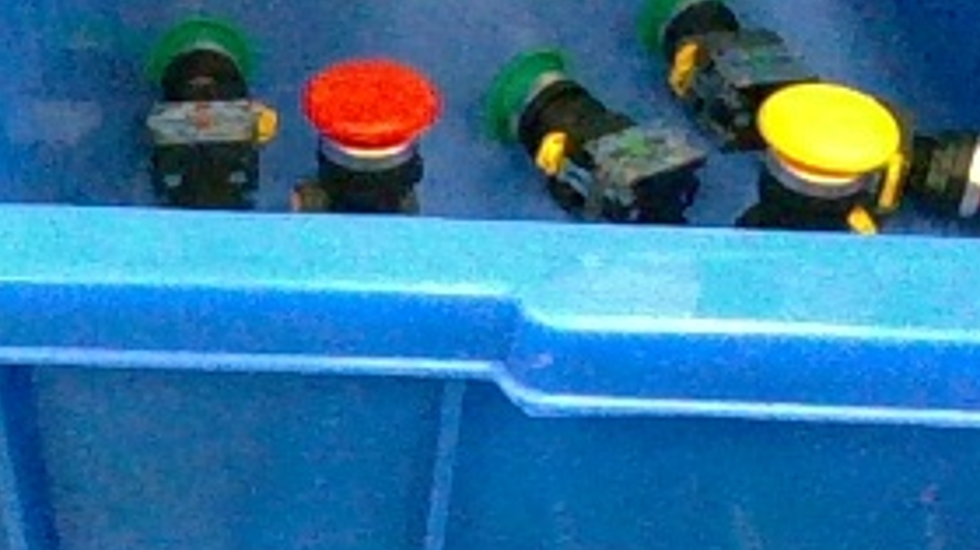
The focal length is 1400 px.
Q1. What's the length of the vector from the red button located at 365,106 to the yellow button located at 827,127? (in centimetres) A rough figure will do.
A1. about 13 cm

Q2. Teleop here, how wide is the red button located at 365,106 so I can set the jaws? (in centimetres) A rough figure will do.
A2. about 4 cm

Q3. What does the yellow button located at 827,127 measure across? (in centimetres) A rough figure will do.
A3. about 4 cm

